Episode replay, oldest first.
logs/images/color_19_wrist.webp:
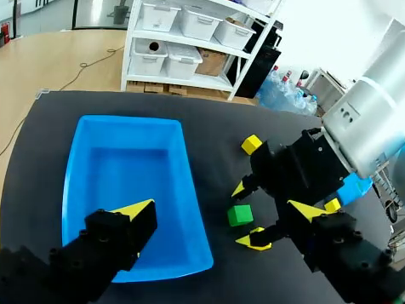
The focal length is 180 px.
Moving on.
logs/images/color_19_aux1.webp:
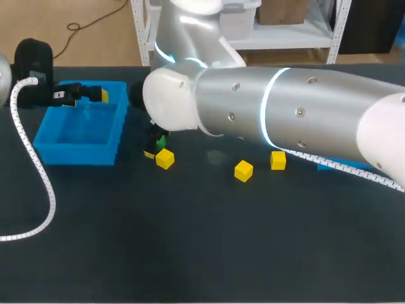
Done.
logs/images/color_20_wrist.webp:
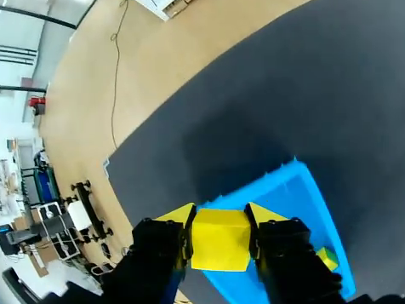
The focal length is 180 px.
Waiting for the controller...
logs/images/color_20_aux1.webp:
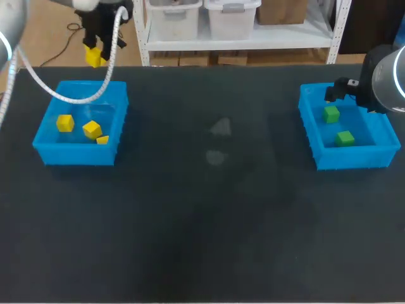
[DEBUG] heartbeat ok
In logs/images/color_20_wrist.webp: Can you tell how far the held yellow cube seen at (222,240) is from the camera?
9.3 cm.
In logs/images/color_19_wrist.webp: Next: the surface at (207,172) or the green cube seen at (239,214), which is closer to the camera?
The green cube seen at (239,214).
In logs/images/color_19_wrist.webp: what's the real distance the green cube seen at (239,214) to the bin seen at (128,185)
18.5 cm.
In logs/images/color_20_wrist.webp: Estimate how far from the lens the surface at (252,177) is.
23.0 cm.
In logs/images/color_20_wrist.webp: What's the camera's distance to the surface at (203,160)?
25.7 cm.
